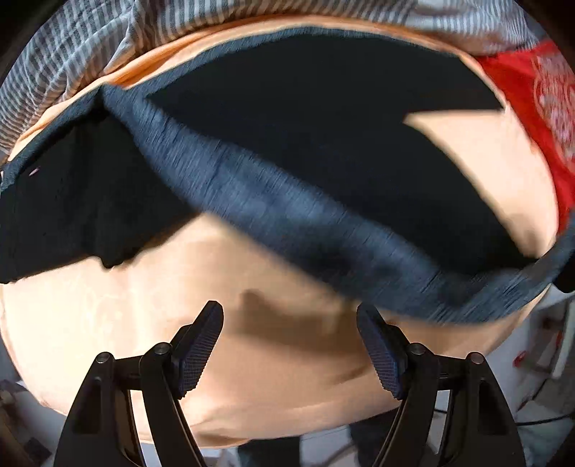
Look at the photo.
Compute the depth of the spot at (407, 105) in camera coordinates. Measure in millimetres.
=> 156
I'd like the distance from the camera to the spot at (267, 145). Measure in millimetres.
=> 143
Roughly how far is the spot at (340, 412) from the spot at (407, 105) in the actual scene in millimetres?
=> 268
